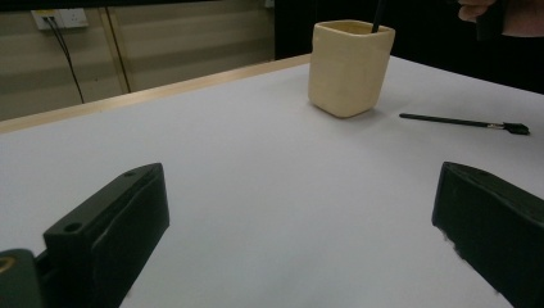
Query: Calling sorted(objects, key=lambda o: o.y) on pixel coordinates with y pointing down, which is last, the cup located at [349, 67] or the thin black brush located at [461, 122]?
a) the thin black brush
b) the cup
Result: a
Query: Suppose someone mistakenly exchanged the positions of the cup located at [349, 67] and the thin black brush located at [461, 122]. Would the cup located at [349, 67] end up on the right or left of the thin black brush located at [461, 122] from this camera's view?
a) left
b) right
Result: b
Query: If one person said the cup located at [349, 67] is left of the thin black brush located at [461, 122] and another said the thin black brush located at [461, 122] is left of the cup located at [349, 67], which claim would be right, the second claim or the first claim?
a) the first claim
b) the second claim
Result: a
